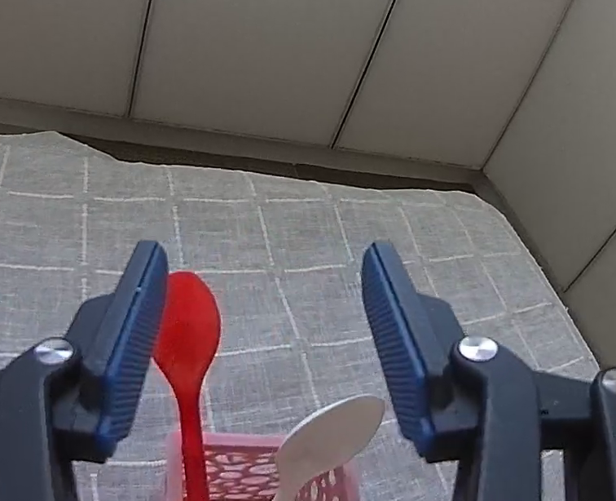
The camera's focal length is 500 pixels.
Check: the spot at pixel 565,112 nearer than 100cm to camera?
Yes.

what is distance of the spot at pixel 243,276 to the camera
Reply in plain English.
Close to 34.9cm.

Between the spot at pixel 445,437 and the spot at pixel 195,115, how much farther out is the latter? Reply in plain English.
That's about 71.3cm.

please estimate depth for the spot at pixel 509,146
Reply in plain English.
Approximately 96.9cm.

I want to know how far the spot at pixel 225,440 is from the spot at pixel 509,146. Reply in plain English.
About 95.3cm apart.

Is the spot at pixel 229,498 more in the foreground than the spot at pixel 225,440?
No.

